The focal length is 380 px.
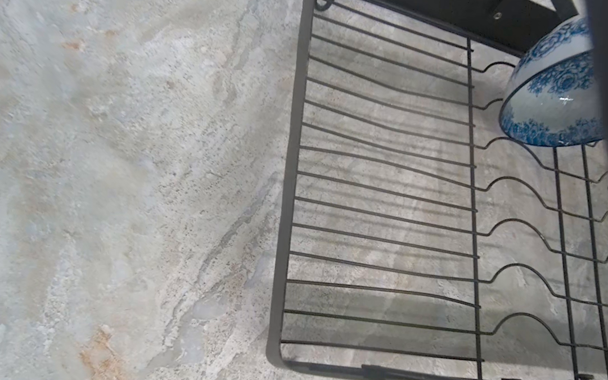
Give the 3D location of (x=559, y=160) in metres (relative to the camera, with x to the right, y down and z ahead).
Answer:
(0.247, -0.025, 0.357)

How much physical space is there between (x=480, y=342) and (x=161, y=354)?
0.23 metres

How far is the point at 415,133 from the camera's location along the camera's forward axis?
32.7cm

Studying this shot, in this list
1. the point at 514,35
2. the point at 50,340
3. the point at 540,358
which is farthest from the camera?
the point at 514,35

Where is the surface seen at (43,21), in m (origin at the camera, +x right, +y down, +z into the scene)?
(-0.173, -0.103, 0.277)

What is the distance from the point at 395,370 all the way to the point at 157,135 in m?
0.23

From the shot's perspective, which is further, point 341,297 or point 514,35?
point 514,35

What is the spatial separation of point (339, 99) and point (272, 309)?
16.7 cm

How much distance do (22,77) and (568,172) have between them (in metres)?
0.45

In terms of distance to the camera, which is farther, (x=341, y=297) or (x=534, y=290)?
(x=534, y=290)

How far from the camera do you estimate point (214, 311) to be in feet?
0.79

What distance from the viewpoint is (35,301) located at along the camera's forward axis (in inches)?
8.66

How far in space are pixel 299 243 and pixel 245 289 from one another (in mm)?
49

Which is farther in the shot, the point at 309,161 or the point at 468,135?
the point at 468,135

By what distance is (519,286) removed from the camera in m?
0.30

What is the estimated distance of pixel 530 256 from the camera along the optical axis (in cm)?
31.8

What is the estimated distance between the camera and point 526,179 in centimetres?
34.2

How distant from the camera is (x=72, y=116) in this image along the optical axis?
261 millimetres

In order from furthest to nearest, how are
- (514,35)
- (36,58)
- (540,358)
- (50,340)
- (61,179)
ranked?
(514,35), (540,358), (36,58), (61,179), (50,340)

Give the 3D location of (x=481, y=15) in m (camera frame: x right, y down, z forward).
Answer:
(0.149, -0.134, 0.325)

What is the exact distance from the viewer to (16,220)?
0.761 ft

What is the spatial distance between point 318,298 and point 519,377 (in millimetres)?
178

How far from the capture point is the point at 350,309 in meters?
0.26
